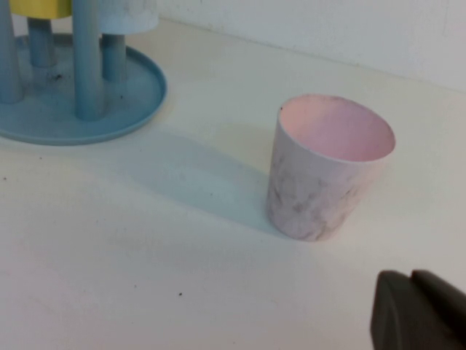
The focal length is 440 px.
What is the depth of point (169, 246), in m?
0.314
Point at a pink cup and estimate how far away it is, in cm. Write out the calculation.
Position in the image: (333, 145)
Endpoints: (322, 239), (340, 97)
Size in pixels = sqrt((340 - 322)^2 + (239 - 97)^2) = 143 px
Actual size ≈ 10.8 cm
Distance = focal length * actual size / size in pixels = 440 * 10.8 / 143 = 33.2 cm
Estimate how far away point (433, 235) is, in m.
0.374
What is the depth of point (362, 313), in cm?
30.3
